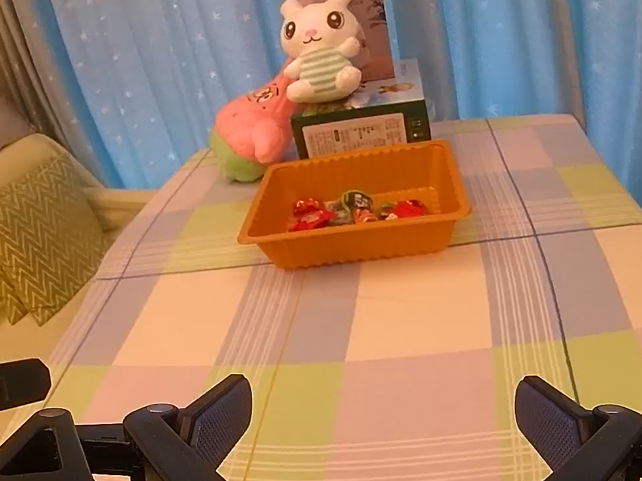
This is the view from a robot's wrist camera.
(1) Judging by the image, how wide do you think the orange tray is in cm? Say it as you would aloud.
Solution: twenty-seven centimetres
(2) So how far is the green box at 386,112 from the orange tray at 416,171 in cm? Say it as you would aloud.
Solution: ten centimetres
(3) I'd like the distance from the camera to the white bunny plush. Use cm. Say it as you would aloud.
Solution: sixty-seven centimetres
